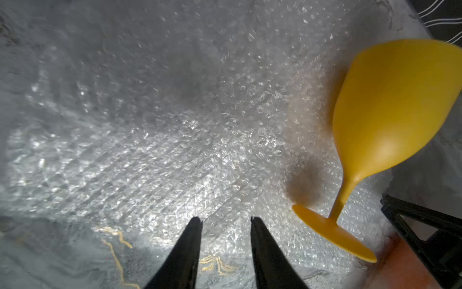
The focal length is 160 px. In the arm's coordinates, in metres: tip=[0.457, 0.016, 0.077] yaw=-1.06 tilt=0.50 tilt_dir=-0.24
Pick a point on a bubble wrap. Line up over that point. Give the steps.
Bubble wrap: at (167, 104)
Going straight down, the gripper lands at: (205, 187)
Error right in the image ≈ -0.031 m
Error up in the image ≈ 0.072 m
Image right, in the arm's axes = (cos(yaw), sin(yaw)) = (cos(-1.06), sin(-1.06)) = (0.489, -0.872)
Image up, in the arm's axes = (-sin(yaw), cos(yaw)) = (0.872, 0.489)
Move = error right × image right + error up × image up = -0.031 × (0.489, -0.872) + 0.072 × (0.872, 0.489) = (0.048, 0.062) m
Target = tip + move = (0.457, 0.016) + (0.048, 0.062) = (0.505, 0.078) m
Distance to move = √(0.048² + 0.062²) = 0.078 m
Lined up already (within 0.02 m)? 0.078 ≥ 0.02, so no
